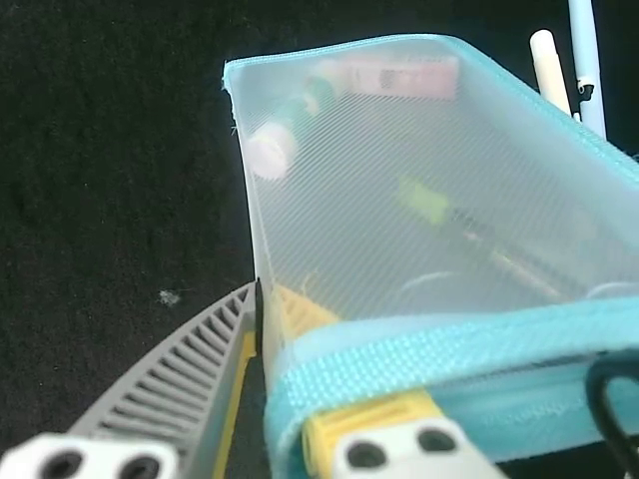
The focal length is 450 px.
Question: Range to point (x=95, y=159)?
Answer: 33.1cm

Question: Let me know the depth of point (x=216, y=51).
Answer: 33.3cm

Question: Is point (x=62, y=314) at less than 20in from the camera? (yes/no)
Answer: Yes

